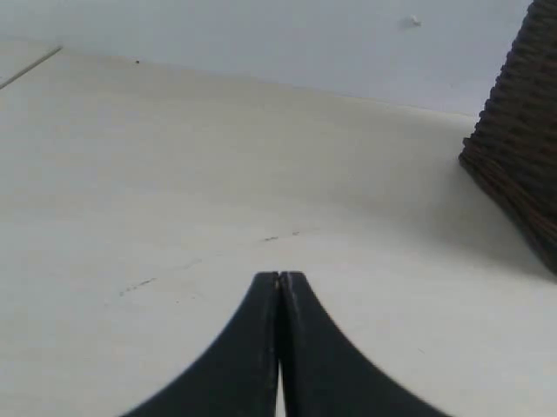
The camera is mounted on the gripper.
What lateral correction lines the TCP up with the basket at x=522, y=148? Round it.
=> 26 centimetres to the right.
gripper pushed 14 centimetres where it points... still short of the basket at x=522, y=148? Yes or no?
=> Yes.
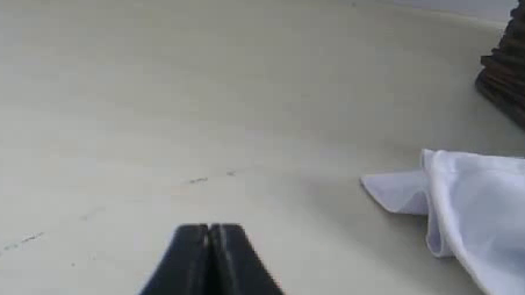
What lateral correction lines the TCP up with the shirt at x=498, y=222? Round it.
=> 17 centimetres to the right.
gripper pushed 10 centimetres where it points... still short of the shirt at x=498, y=222? Yes or no?
=> Yes.
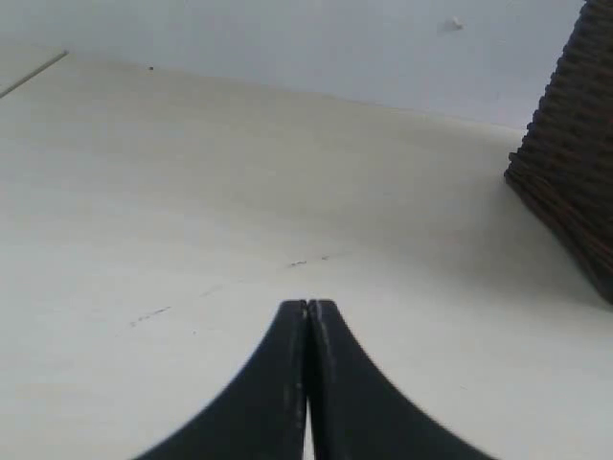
What lateral correction lines the TCP up with the basket at x=575, y=183? Round it.
=> 26 centimetres to the right.
gripper pushed 20 centimetres where it points... still short of the basket at x=575, y=183? Yes or no?
=> Yes.
